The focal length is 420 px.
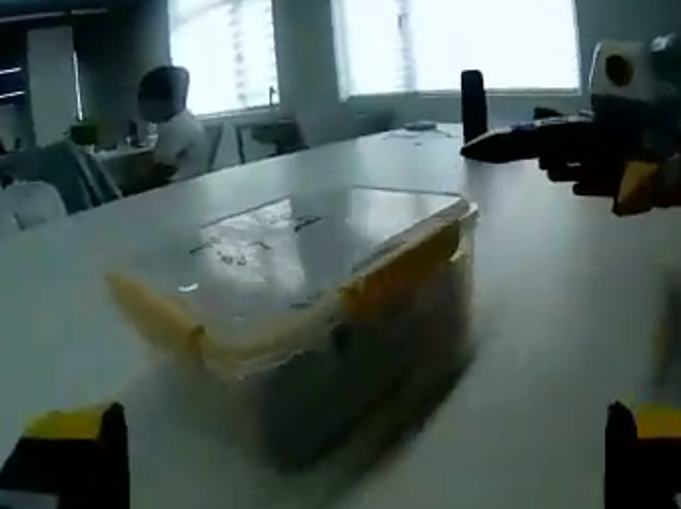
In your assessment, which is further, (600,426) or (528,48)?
(528,48)

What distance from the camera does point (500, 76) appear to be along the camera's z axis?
2332 millimetres

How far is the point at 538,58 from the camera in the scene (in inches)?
84.07

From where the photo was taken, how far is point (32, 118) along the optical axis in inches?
174.85

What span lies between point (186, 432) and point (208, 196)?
2.404 ft

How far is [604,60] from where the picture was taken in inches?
10.46

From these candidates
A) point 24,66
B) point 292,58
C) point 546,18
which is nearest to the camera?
point 546,18

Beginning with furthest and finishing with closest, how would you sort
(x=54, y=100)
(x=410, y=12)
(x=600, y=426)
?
(x=54, y=100) → (x=410, y=12) → (x=600, y=426)

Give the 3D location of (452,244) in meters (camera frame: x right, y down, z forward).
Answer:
(0.071, -0.006, 0.266)

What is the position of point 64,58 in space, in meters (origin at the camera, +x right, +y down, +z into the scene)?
(-4.027, -2.635, 4.652)

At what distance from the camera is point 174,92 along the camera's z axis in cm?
191.6

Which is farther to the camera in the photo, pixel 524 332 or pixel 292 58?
pixel 292 58

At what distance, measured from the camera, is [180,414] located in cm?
24.8

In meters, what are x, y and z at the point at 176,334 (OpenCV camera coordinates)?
(-0.074, 0.037, 0.179)

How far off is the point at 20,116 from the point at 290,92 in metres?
4.068

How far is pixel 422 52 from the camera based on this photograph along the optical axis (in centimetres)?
259.3

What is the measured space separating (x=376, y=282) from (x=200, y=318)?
8.4 cm

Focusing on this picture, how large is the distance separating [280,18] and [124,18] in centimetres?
310.6

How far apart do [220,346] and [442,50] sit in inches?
110.08

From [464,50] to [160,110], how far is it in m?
1.871

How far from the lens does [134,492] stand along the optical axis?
0.601 ft

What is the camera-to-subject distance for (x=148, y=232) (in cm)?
66.7

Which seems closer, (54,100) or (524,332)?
(524,332)
